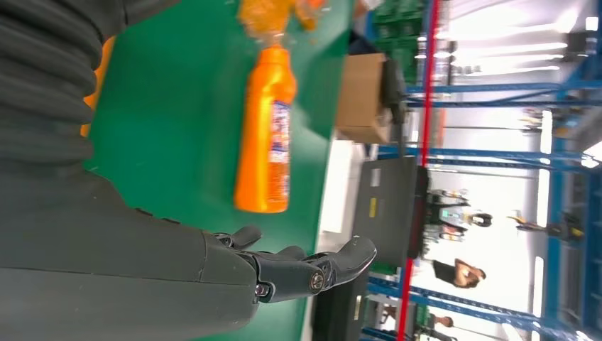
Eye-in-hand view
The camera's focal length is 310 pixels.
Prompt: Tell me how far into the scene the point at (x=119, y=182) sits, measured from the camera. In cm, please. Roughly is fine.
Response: 33 cm

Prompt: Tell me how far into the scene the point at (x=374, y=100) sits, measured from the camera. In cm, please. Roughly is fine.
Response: 81 cm

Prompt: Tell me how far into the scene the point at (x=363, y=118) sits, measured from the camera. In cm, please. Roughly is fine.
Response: 82 cm

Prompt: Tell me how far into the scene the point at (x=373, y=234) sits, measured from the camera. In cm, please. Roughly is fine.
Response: 102 cm

